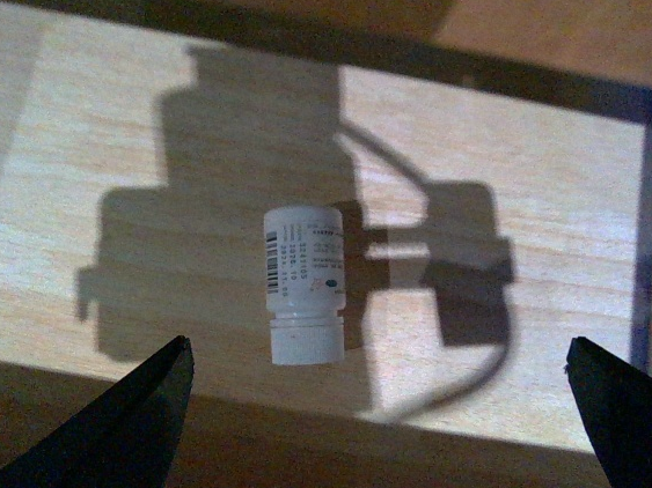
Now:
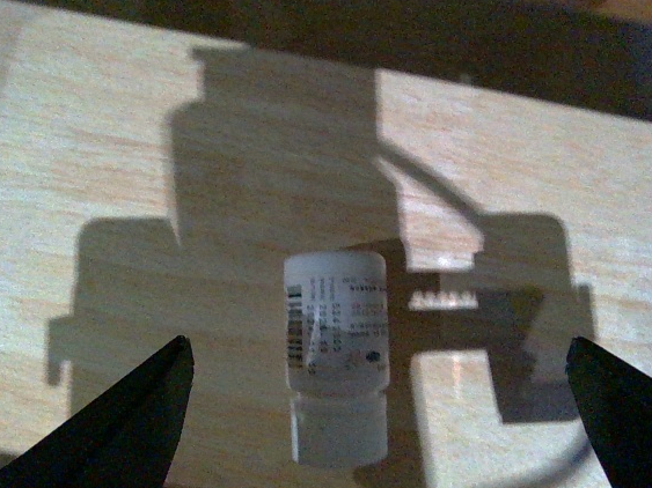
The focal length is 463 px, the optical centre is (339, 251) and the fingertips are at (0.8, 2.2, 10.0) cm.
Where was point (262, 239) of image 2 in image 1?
[246, 202]
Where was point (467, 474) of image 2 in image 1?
[408, 381]
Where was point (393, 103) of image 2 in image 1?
[350, 93]
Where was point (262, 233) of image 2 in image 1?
[246, 197]
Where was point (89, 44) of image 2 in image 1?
[101, 45]
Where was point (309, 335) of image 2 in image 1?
[283, 268]
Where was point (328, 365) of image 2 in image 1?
[297, 289]
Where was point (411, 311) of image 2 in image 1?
[367, 258]
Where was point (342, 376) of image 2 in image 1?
[308, 297]
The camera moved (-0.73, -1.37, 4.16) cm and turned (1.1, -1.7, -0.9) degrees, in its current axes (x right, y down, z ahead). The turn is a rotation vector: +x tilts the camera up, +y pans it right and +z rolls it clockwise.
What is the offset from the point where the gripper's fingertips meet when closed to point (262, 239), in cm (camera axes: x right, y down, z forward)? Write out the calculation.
Same point in image 1: (246, 202)
Lens distortion: small
Without the rotation = (246, 202) rotated by (-1.1, 1.7, 0.9) degrees = (261, 210)
Parallax in y = 210 - 239 = -29 px
Pixels from centre = 210 - 251 = -41 px
Depth = (focal length · move down - pixels from centre · move ahead) / parallax = (463 · (-1.37) - (-41) · 4.16) / (-29) = (-634.31 - (-170.56)) / (-29) = -463.75 / (-29) = 16.0 cm
Right of the camera = (x - centre x) · depth / focal length = (262 - 339) · 16.0 / 463 = -2.7 cm
Down from the camera = (y - centre y) · depth / focal length = (239 - 251) · 16.0 / 463 = -0.4 cm
From the fingertips = (right, down, depth) - fingertips = (-2.7, -0.4, 16.0) - (0.8, 2.2, 10.0) = (-3.5, -2.6, 6.0) cm
If I closed now, would that point be between the fingertips? no
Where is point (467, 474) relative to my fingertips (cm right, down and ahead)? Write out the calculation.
Same point in image 1: (408, 381)
Lens distortion: small
Without the rotation = (408, 381) rotated by (-1.1, 1.7, 0.9) degrees = (420, 392)
Parallax in y = 392 - 474 = -82 px
Pixels from centre = 392 - 251 = 141 px
Depth = (focal length · move down - pixels from centre · move ahead) / parallax = (463 · (-1.37) - 141 · 4.16) / (-82) = (-634.31 - 586.56) / (-82) = -1220.87 / (-82) = 14.9 cm
Right of the camera = (x - centre x) · depth / focal length = (467 - 339) · 14.9 / 463 = 4.1 cm
Down from the camera = (y - centre y) · depth / focal length = (474 - 251) · 14.9 / 463 = 7.2 cm
From the fingertips = (right, down, depth) - fingertips = (4.1, 7.2, 14.9) - (0.8, 2.2, 10.0) = (3.3, 5.0, 4.9) cm
If I closed now, would that point be between the fingertips? no
